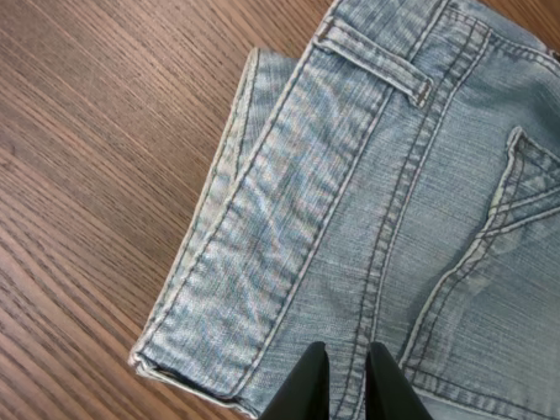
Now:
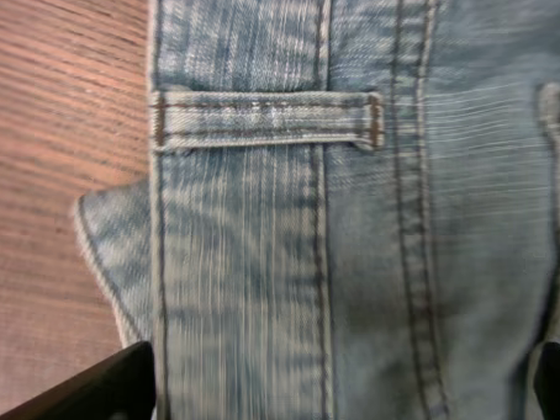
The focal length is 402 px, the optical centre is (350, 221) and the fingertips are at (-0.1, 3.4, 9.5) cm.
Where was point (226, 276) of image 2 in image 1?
[314, 121]
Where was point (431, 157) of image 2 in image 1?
[441, 129]
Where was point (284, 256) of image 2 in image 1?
[346, 130]
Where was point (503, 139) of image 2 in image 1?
[482, 141]
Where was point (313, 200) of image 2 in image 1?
[374, 112]
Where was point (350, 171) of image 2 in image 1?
[399, 110]
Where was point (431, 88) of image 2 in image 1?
[458, 95]
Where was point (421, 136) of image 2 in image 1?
[441, 116]
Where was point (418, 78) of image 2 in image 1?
[455, 86]
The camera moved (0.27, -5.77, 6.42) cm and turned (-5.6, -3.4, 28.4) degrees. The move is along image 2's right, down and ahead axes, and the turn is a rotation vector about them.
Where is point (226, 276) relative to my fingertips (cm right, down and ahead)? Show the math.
Match in image 1: (314, 121)
Lens distortion: small
Without the rotation = (314, 121) rotated by (5.6, 3.4, -28.4) degrees = (283, 105)
Shift in y = 105 − 276 = -171 px
Pixels from centre = 105 − 221 = -116 px
Depth = (focal length × move down − pixels from centre × move ahead) ÷ shift = (402 × (-5.77) − (-116) × 6.42) ÷ (-171) = (-2319.54 − (-744.72)) ÷ (-171) = -1574.82 ÷ (-171) = 9.2 cm
Right of the camera = (x − centre x) × depth ÷ focal length = (226 − 350) × 9.2 ÷ 402 = -2.8 cm
Down from the camera = (y − centre y) × depth ÷ focal length = (276 − 221) × 9.2 ÷ 402 = 1.3 cm
Offset = (right, down, depth) − fingertips = (-2.8, 1.3, 9.2) − (-0.1, 3.4, 9.5) = (-2.7, -2.1, -0.3) cm
Between the fingers? no
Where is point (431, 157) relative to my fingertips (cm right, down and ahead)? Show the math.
Match in image 1: (441, 129)
Lens distortion: small
Without the rotation = (441, 129) rotated by (5.6, 3.4, -28.4) degrees = (401, 47)
Shift in y = 47 − 157 = -110 px
Pixels from centre = 47 − 221 = -174 px
Depth = (focal length × move down − pixels from centre × move ahead) ÷ shift = (402 × (-5.77) − (-174) × 6.42) ÷ (-110) = (-2319.54 − (-1117.08)) ÷ (-110) = -1202.46 ÷ (-110) = 10.9 cm
Right of the camera = (x − centre x) × depth ÷ focal length = (431 − 350) × 10.9 ÷ 402 = 2.2 cm
Down from the camera = (y − centre y) × depth ÷ focal length = (157 − 221) × 10.9 ÷ 402 = -1.7 cm
Offset = (right, down, depth) − fingertips = (2.2, -1.7, 10.9) − (-0.1, 3.4, 9.5) = (2.3, -5.1, 1.4) cm
Between the fingers? no
